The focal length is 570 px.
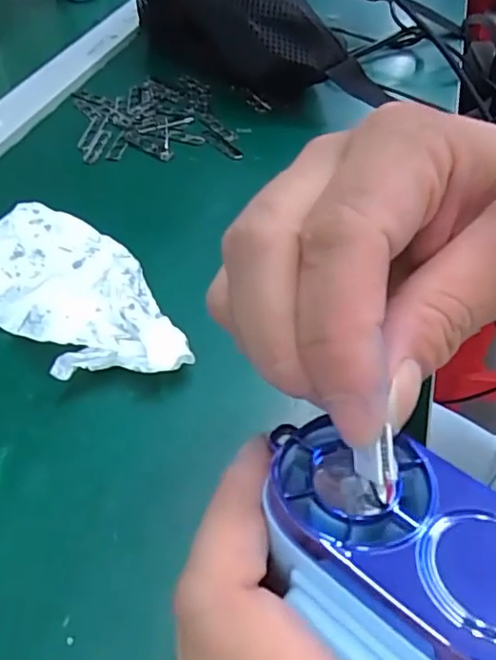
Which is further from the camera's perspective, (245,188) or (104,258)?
(245,188)

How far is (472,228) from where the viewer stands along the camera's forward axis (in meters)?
0.14

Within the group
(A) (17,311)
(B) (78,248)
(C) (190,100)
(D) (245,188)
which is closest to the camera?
(A) (17,311)

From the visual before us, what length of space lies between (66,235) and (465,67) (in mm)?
374

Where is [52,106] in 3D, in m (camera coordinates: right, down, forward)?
(-0.153, -0.175, 0.429)

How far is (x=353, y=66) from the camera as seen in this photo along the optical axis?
15.35 inches

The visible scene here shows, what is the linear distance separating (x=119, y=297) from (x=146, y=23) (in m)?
0.35

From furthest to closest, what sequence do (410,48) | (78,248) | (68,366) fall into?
(410,48)
(78,248)
(68,366)

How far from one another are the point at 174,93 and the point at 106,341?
10.58 inches

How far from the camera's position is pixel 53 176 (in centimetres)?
36.6

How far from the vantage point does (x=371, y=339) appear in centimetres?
11.2

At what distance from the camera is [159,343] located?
250 millimetres

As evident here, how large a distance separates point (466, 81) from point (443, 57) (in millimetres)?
29

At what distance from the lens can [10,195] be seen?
358 mm

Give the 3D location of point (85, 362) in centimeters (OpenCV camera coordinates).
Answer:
(-7.0, 1.4, 24.2)

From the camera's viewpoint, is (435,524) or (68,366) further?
(68,366)

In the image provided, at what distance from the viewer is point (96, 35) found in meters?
0.51

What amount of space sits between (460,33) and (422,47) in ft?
0.20

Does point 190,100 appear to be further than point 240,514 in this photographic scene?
Yes

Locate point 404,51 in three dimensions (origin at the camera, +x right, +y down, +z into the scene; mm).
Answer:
(139, -248, 491)

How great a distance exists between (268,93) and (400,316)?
333 mm

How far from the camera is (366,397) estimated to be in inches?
4.46

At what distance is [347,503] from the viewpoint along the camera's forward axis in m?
0.13
